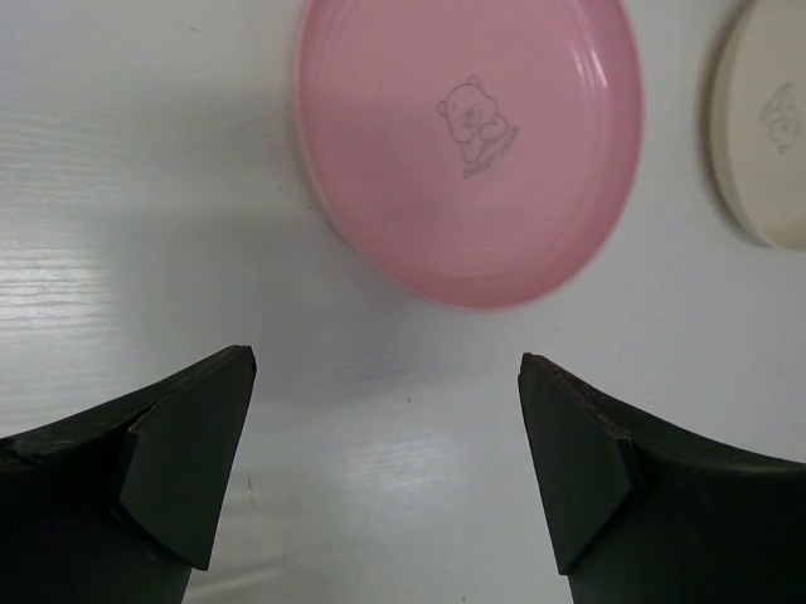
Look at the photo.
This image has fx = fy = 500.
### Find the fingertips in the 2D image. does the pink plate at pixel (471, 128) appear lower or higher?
Higher.

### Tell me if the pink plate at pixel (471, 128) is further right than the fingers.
Yes.

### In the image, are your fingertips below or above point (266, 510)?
Above.

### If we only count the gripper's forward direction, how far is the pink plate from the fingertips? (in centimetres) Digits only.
15.9

